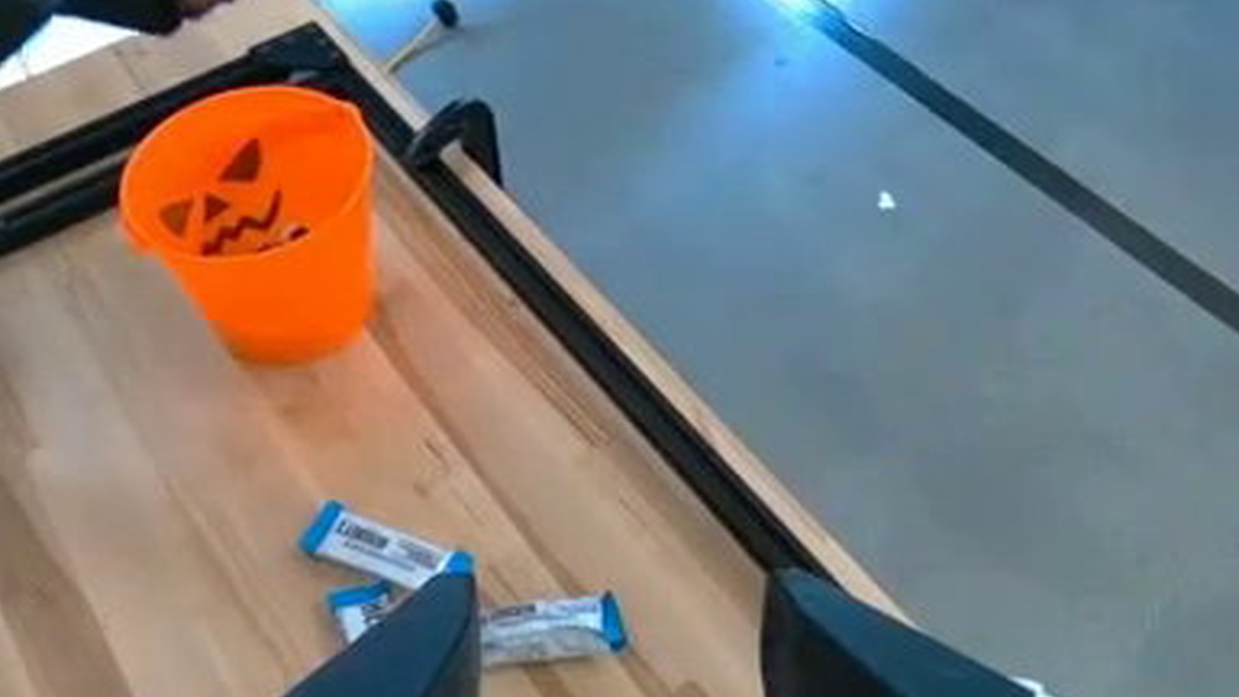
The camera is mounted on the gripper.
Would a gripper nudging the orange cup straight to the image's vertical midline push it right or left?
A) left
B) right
B)
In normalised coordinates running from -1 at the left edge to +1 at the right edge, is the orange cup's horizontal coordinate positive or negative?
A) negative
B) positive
A)
